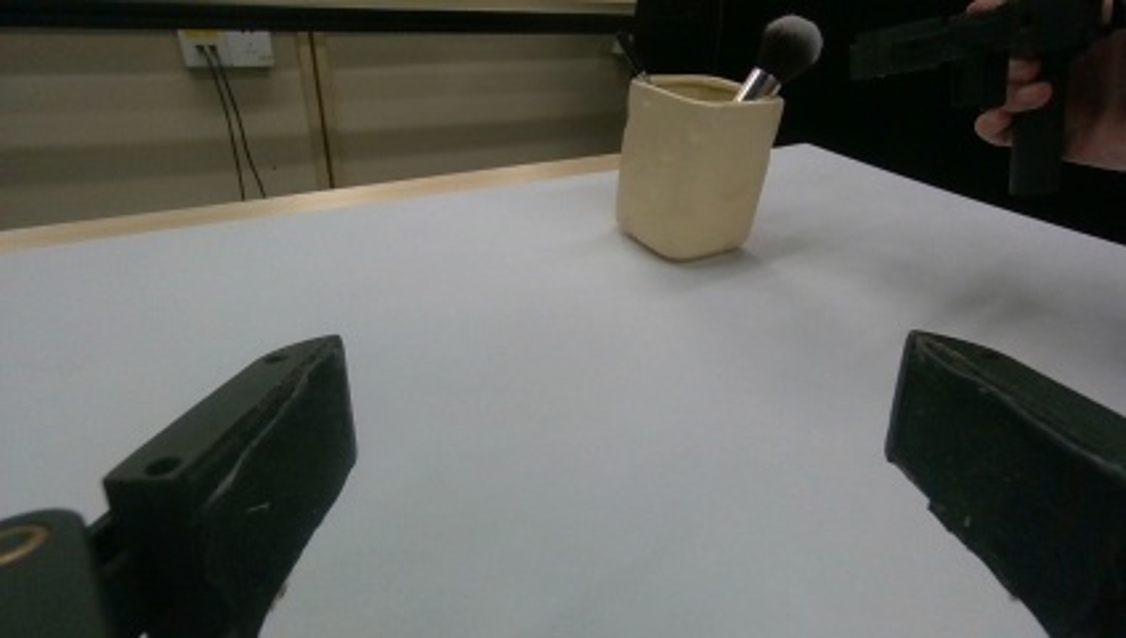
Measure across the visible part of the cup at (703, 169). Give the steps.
Physical size ≈ 9.4 cm
Edge pixels: (623, 158), (762, 178)
Size in pixels = √((762 − 623)² + (178 − 158)²) = 140 px
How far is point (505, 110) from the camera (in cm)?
166.7
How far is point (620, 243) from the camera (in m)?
0.421
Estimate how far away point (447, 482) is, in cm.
22.3
